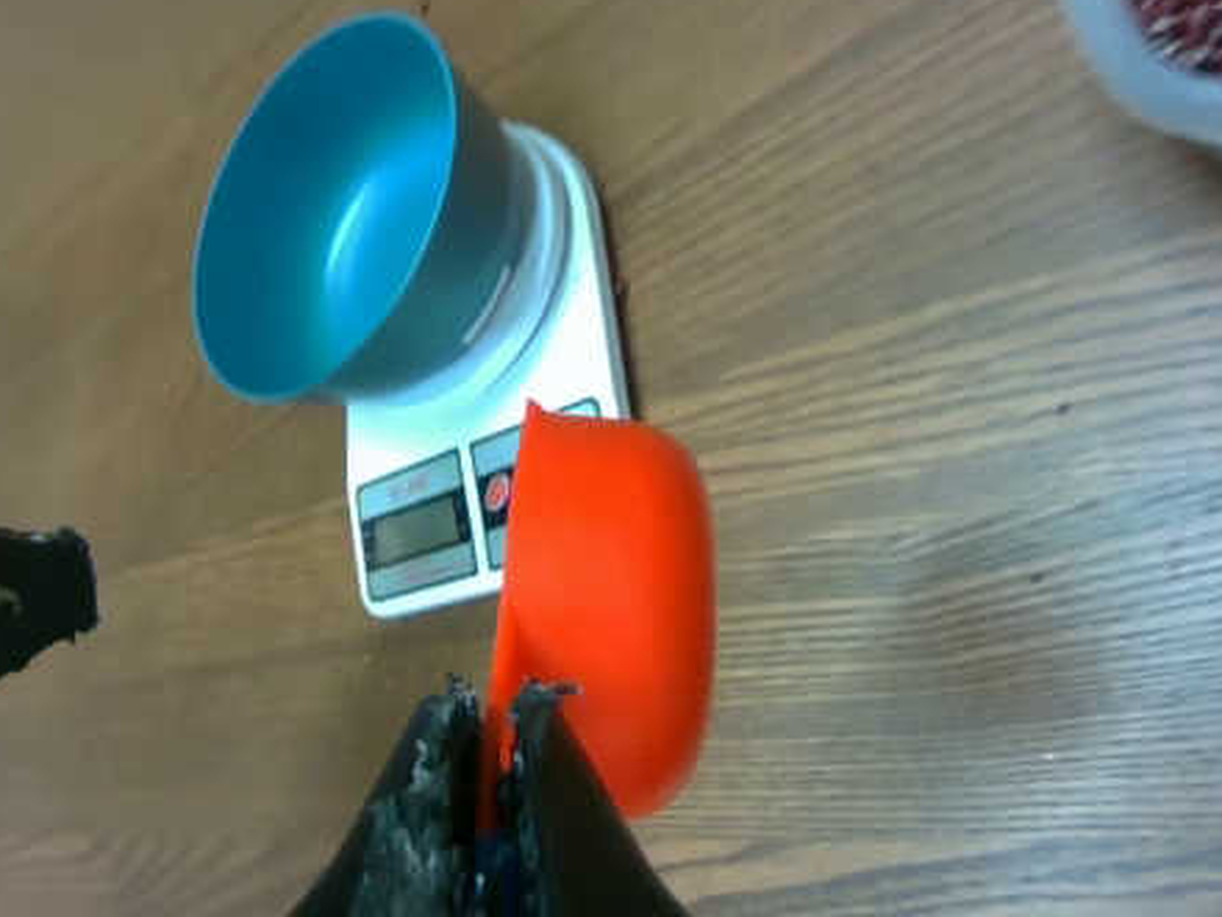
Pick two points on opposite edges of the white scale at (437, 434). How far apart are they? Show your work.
True size ≈ 20.3 cm
Opposite edges: (375, 612), (599, 211)
Size in the image = √((599 - 375)² + (612 - 211)²) = 459 px
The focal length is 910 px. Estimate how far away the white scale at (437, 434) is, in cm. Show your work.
Depth = focal length × true size / size in the image = 910 × 20.3 / 459 = 40.2 cm
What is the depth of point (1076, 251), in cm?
27.6
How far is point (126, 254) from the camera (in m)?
0.718
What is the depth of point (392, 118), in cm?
41.7
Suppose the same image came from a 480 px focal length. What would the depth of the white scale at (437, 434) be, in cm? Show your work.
Depth = focal length × true size / size in the image = 480 × 20.3 / 459 = 21.2 cm
